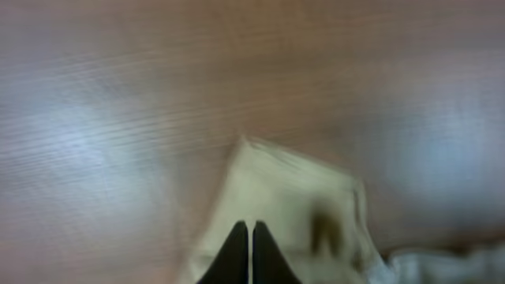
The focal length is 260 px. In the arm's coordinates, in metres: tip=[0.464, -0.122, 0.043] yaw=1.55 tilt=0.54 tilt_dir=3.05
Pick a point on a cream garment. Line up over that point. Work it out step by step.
Cream garment: pixel (281, 184)
Where the gripper would land: (247, 208)
Offset right in the image: about 0.020 m
Offset up in the image: about 0.014 m
Image right, in the arm's axes = (cos(yaw), sin(yaw)) = (cos(1.55), sin(1.55)) = (0.021, 1.000)
Image up, in the arm's axes = (-sin(yaw), cos(yaw)) = (-1.000, 0.021)
Move = offset right * image right + offset up * image up = 0.020 * (0.021, 1.000) + 0.014 * (-1.000, 0.021) = (-0.014, 0.020) m
Goal = tip + move = (0.464, -0.122) + (-0.014, 0.020) = (0.450, -0.102) m
Distance to move = sqrt((-0.014)^2 + 0.020^2) = 0.024 m
Lined up to begin with (within 0.02 m)? 0.024 >= 0.02, so no
